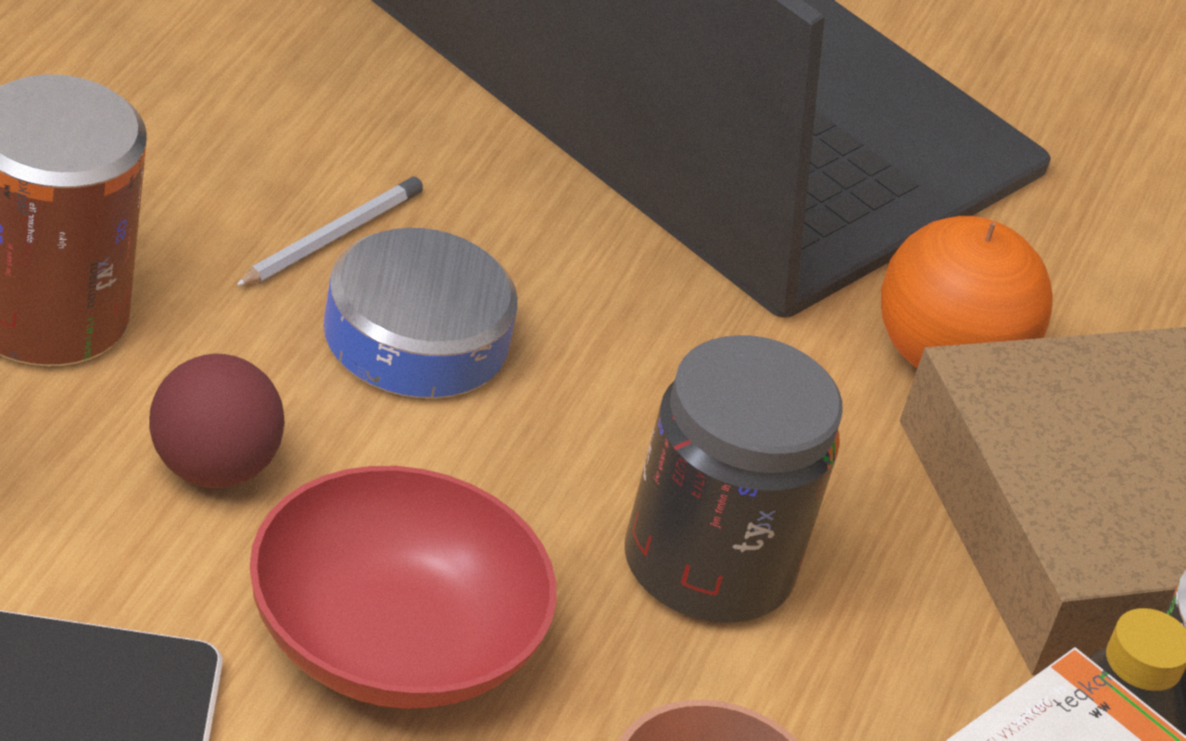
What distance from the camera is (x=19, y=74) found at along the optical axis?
143.2 cm

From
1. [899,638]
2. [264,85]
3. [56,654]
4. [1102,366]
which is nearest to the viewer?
[56,654]

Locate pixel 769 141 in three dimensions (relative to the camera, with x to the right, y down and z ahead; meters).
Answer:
(0.079, -0.103, 1.315)

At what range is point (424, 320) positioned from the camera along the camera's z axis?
1.300 meters

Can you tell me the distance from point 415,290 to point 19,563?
22.4 cm

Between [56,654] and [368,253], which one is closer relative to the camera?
[56,654]

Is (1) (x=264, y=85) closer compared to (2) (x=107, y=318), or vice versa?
(2) (x=107, y=318)

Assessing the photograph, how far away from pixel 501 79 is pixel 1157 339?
35.1 cm

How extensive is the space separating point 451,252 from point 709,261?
143 mm

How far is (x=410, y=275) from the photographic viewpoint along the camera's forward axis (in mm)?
1320

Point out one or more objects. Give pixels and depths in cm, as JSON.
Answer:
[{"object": "jar", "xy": [734, 478], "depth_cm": 118.4}, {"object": "bowl", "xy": [401, 585], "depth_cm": 122.2}]

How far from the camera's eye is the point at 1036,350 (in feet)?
4.394

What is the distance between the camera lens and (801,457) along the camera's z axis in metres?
1.182

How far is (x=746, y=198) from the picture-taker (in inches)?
53.43

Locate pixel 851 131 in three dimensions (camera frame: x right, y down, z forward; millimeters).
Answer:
(132, -122, 1499)

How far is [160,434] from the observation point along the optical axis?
1.221 m

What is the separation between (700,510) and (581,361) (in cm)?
17.2

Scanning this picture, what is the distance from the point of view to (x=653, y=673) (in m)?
1.217
